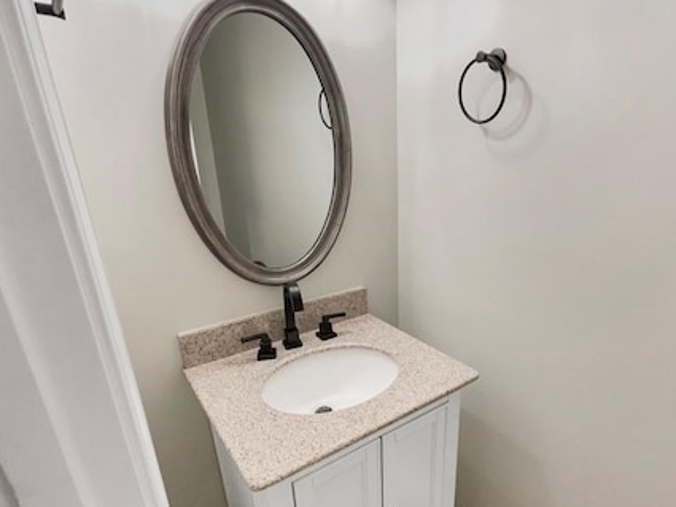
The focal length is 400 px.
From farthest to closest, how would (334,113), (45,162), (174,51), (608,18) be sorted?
(334,113), (174,51), (608,18), (45,162)

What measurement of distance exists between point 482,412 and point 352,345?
49cm

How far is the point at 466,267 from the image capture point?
1.22 meters

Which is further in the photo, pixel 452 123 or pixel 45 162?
pixel 452 123

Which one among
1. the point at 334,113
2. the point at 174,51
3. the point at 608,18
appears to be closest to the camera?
the point at 608,18

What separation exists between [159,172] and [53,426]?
89 centimetres

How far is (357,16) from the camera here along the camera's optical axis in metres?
1.29

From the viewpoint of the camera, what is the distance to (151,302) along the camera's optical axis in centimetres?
111

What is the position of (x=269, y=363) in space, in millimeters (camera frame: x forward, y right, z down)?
(1151, -185, 320)

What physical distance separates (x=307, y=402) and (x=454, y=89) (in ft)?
3.26

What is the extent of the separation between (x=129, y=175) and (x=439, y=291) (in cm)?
93

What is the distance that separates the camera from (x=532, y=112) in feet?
3.18

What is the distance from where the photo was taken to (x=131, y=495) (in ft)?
1.03

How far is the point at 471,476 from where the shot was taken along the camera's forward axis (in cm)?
130

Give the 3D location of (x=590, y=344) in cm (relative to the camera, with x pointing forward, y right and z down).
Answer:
(89, 62, 22)

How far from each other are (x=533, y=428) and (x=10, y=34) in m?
1.25

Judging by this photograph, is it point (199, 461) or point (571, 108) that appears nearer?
point (571, 108)

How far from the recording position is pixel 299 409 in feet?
3.73

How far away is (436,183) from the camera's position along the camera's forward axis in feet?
4.21

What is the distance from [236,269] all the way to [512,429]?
0.95 metres

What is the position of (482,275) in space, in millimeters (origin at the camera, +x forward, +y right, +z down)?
(1166, 442, 72)

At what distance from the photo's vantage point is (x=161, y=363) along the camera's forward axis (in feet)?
3.73
